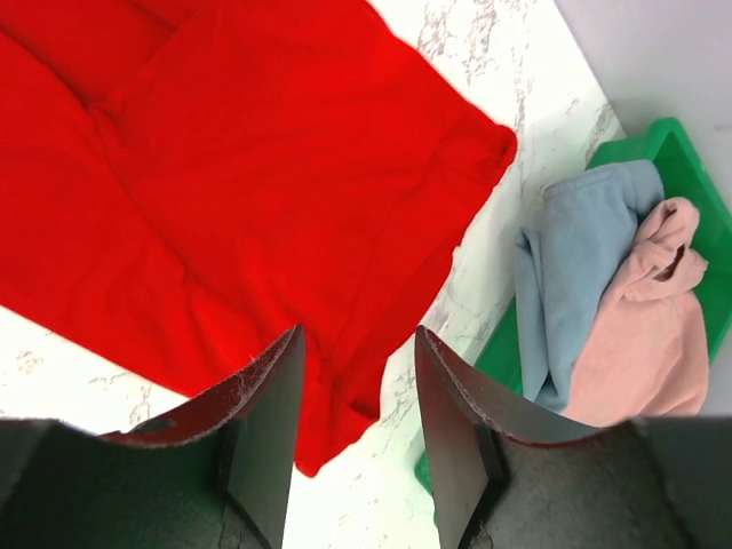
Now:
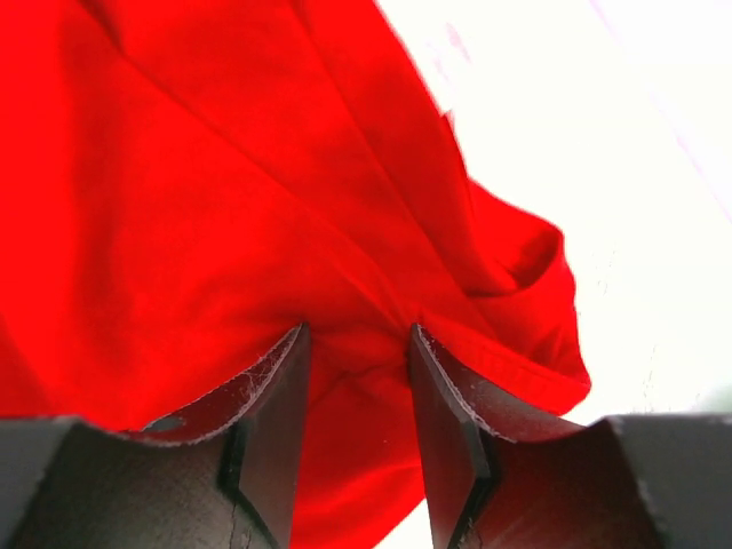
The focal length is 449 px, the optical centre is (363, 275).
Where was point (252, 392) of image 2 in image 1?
on the gripper
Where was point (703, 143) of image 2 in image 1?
out of view
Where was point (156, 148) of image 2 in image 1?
out of view
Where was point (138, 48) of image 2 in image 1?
out of view
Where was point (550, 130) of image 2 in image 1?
out of view
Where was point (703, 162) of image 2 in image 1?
out of view
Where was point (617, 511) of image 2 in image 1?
on the gripper
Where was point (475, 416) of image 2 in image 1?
on the gripper
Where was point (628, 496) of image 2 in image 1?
on the gripper
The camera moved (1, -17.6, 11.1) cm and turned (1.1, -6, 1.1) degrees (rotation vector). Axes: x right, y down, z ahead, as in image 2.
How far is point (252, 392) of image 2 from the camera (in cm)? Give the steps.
In image 1: it moves with the camera, so can't triangulate
Estimated depth ≈ 9.1 cm
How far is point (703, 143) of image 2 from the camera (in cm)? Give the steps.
In image 1: out of view, so can't triangulate
Estimated depth ≈ 20.3 cm
